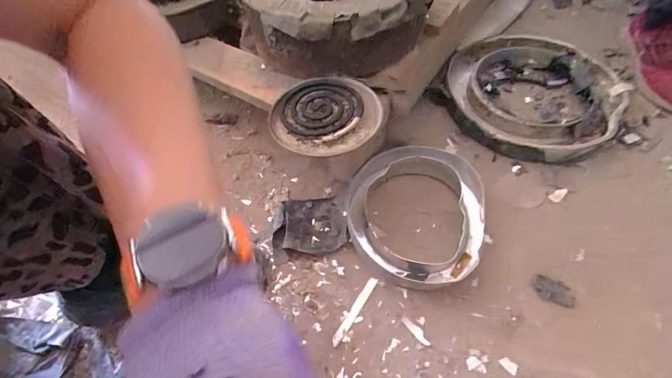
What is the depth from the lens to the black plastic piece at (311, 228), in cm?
52.2
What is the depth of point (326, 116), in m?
0.463
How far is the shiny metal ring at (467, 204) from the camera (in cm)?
50.9
